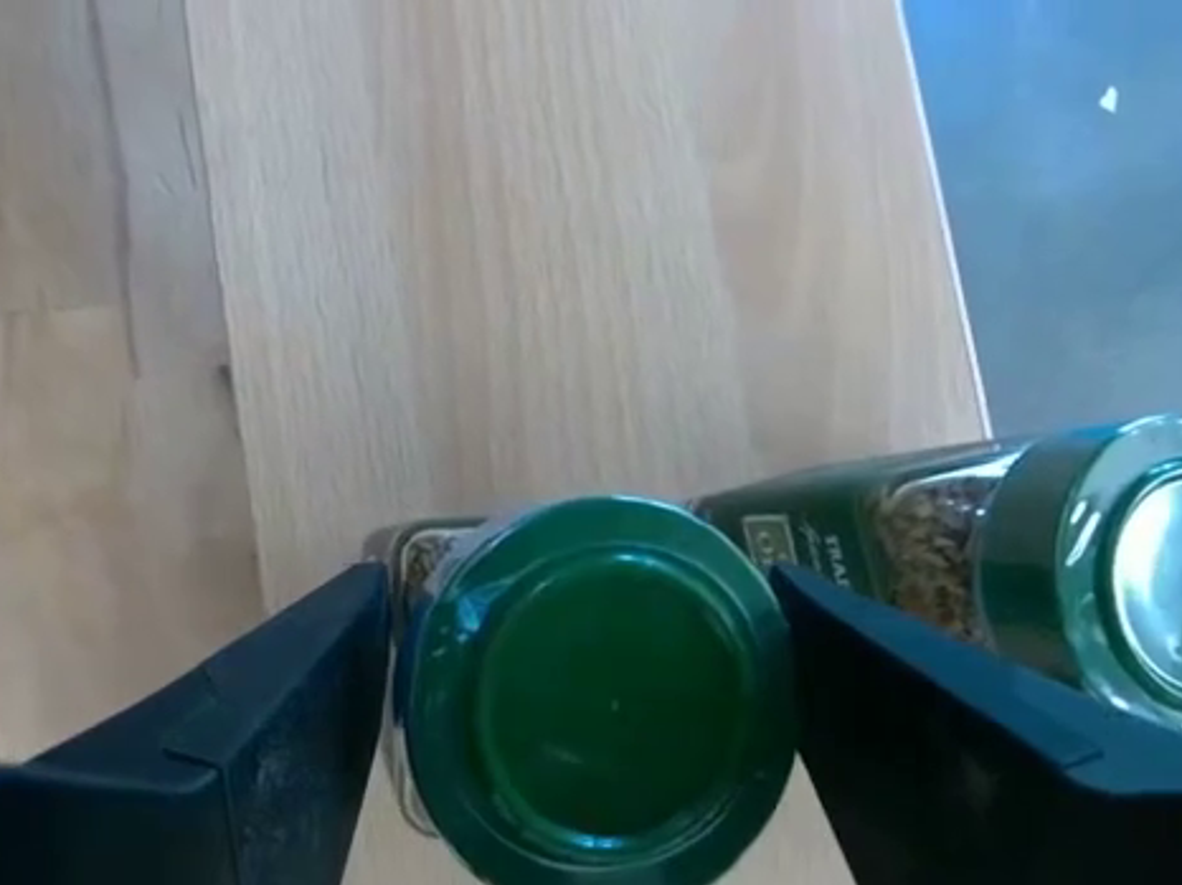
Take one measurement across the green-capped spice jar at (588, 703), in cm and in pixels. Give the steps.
True size ≈ 4.4 cm
Edge pixels: (396, 703), (795, 703)
Apparent size = 795 − 396 = 399 px
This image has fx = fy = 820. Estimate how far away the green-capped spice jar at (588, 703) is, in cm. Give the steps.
Depth = focal length × true size / apparent size = 820 × 4.4 / 399 = 9.0 cm
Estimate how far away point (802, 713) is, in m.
0.093
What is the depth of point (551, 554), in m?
0.088
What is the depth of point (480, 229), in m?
0.201
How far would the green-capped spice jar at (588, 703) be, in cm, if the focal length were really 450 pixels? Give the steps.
Depth = focal length × true size / apparent size = 450 × 4.4 / 399 = 5.0 cm
